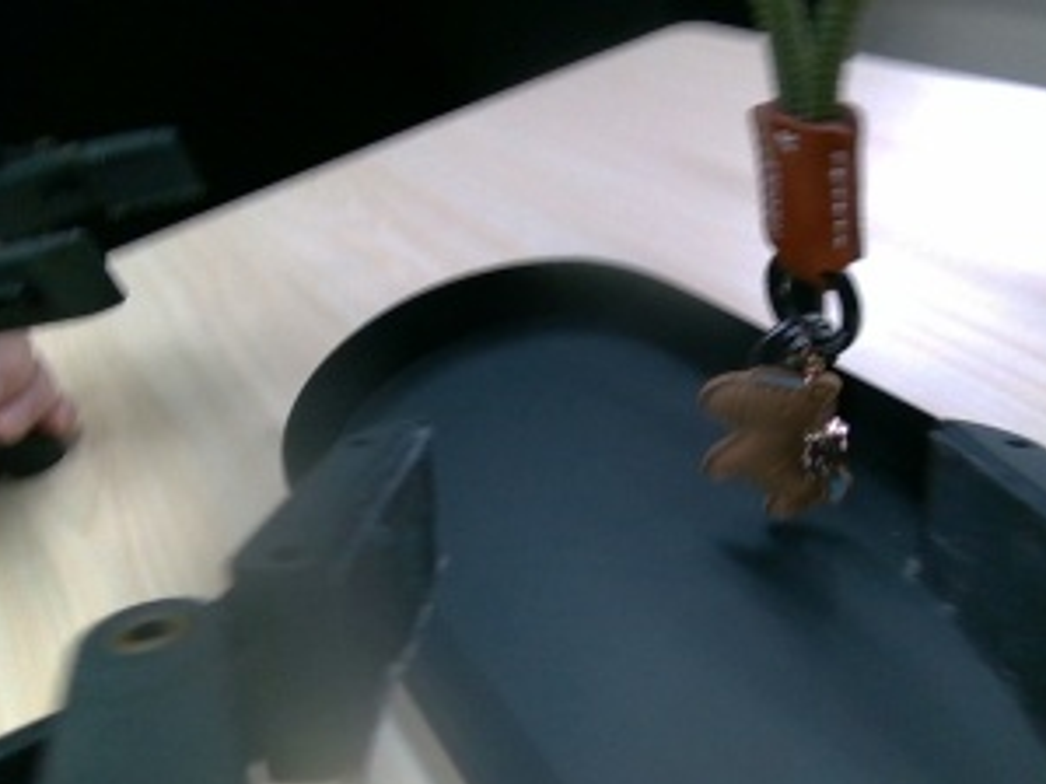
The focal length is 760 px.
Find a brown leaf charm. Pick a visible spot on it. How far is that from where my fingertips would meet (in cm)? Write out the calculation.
Where the fingertips would meet: at (671, 463), depth: about 11.2 cm
Brown leaf charm: at (778, 449), depth: about 21.1 cm
Forward = object depth - fingertip depth = 21.1 - 11.2 = 9.9 cm
Right of the fingertips: about 3.7 cm
Down from the fingertips: about 0.2 cm
Straight-line distance = sqrt(forward^2 + right^2 + down^2) = sqrt(9.9^2 + 3.7^2 + 0.2^2) = 10.6 cm
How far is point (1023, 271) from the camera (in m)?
0.314
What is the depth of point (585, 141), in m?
0.471
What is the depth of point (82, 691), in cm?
5.6
